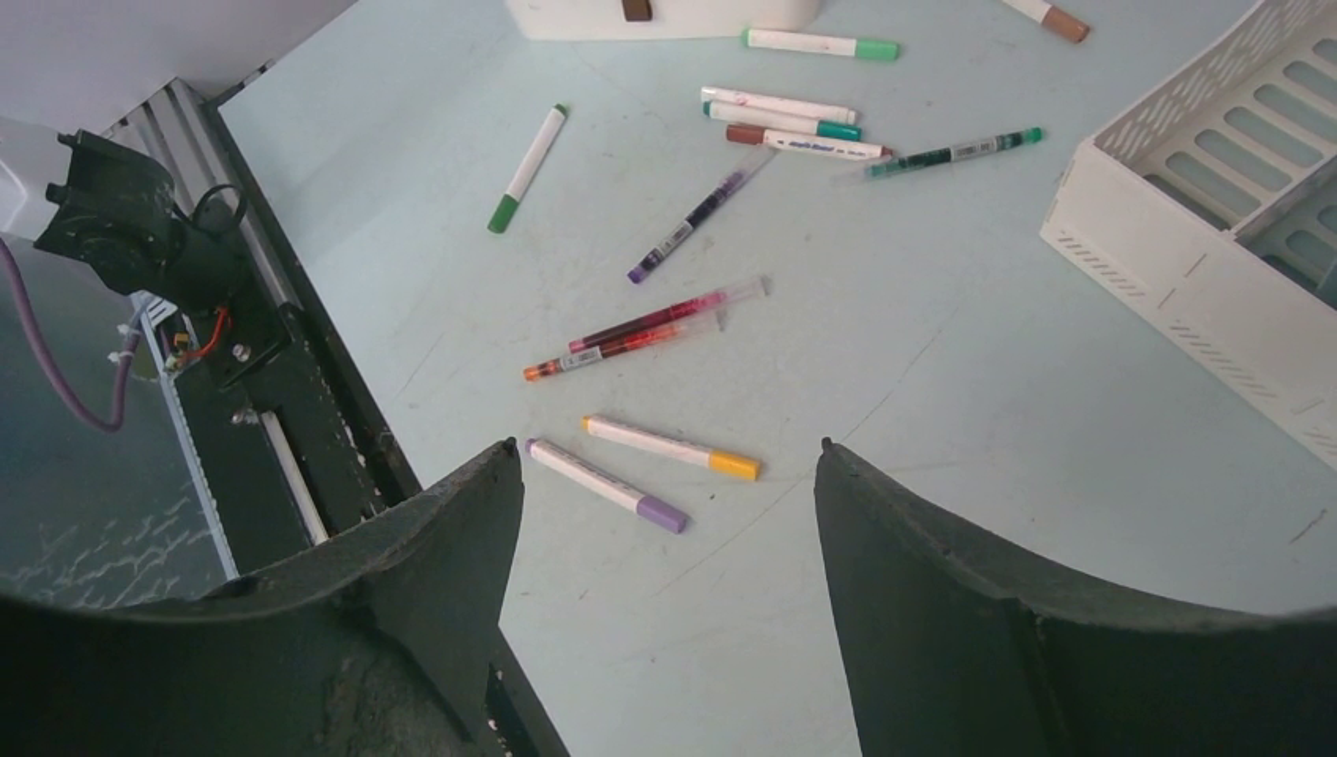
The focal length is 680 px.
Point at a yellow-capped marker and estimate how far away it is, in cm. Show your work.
Position in the image: (721, 461)
Edges: (582, 421), (759, 472)
Apparent size = sqrt((759 - 582)**2 + (472 - 421)**2) = 184 px
Real size ~ 12.3 cm
Depth = focal length * real size / apparent size = 680 * 12.3 / 184 = 45.5 cm
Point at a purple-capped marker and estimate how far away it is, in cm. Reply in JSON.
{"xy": [647, 505], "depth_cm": 42.5}
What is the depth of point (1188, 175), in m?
0.416
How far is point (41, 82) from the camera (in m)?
0.670
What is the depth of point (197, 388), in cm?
55.8
